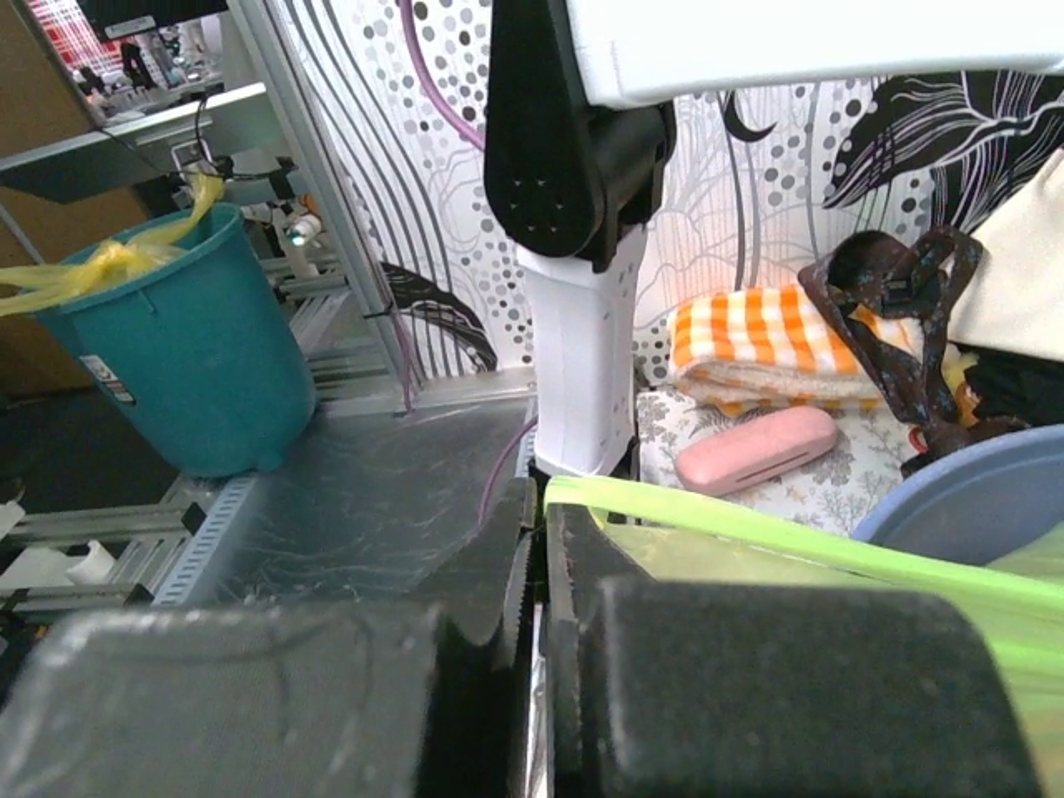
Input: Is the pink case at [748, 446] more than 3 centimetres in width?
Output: yep
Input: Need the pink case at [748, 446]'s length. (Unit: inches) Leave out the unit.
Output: 6.5
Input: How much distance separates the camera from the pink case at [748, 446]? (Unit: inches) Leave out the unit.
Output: 25.1
